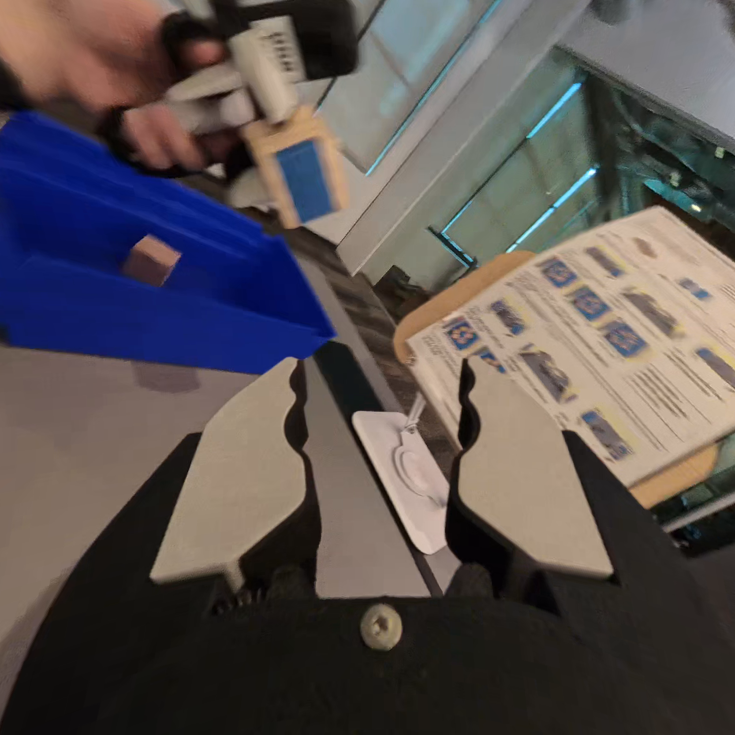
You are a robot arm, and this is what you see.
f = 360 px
<question>At what distance from the camera does the spot at <339, 482> appear? Give it in inches. Tell me briefly.</question>
<answer>Roughly 17.0 inches.</answer>
<question>need distance the spot at <608, 24> to the spot at <330, 24>
Give it in inches. Tell me briefly.</question>
<answer>I get 141.3 inches.</answer>
<question>the spot at <691, 204> vs the spot at <639, 382>, which is further away
Tell me briefly.</question>
<answer>It's the spot at <691, 204>.</answer>
